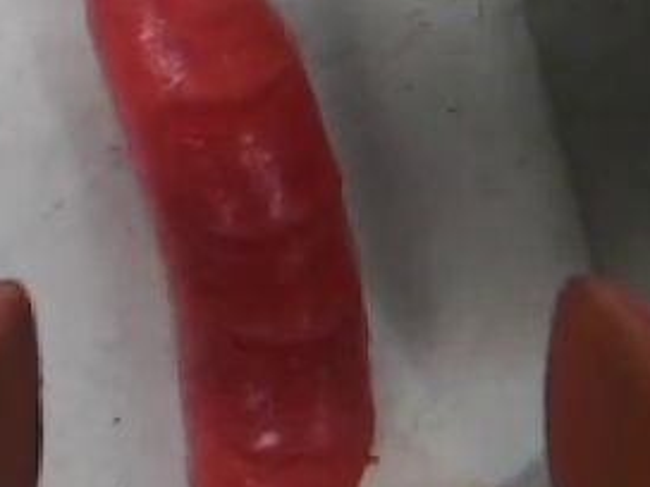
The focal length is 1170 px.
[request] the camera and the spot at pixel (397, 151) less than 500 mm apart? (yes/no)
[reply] Yes.
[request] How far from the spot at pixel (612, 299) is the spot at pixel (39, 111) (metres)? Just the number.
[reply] 0.092
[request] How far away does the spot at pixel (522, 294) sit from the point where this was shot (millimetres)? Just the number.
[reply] 197
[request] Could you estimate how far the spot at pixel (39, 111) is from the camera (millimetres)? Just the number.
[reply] 169
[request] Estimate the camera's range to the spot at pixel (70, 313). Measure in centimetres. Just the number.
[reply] 17.5
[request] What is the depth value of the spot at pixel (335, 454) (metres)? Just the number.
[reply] 0.162
